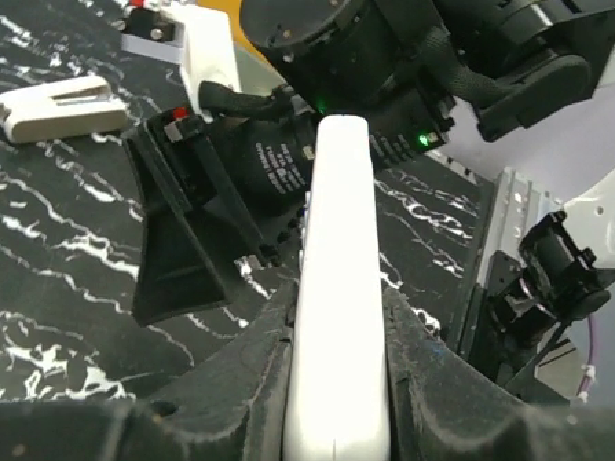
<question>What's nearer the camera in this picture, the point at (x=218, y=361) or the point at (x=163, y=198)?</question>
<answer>The point at (x=218, y=361)</answer>
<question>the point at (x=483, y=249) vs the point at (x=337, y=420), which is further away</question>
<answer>The point at (x=483, y=249)</answer>
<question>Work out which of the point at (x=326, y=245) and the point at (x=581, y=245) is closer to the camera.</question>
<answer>The point at (x=326, y=245)</answer>
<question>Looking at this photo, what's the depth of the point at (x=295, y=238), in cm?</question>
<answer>Around 33.9cm</answer>
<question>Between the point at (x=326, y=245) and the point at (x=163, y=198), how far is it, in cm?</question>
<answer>Around 19.8cm</answer>
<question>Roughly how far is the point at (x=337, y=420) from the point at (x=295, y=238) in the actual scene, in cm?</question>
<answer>Around 25.3cm</answer>
